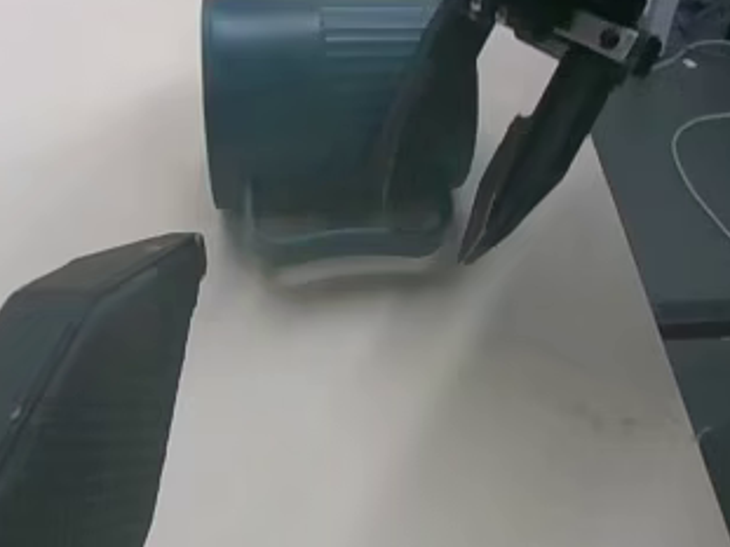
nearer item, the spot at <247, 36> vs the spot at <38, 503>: spot at <38, 503>
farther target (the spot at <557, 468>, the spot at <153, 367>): spot at <557, 468>
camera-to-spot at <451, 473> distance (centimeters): 29.5
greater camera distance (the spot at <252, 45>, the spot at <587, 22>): spot at <252, 45>
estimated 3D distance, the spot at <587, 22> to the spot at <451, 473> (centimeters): 14.4
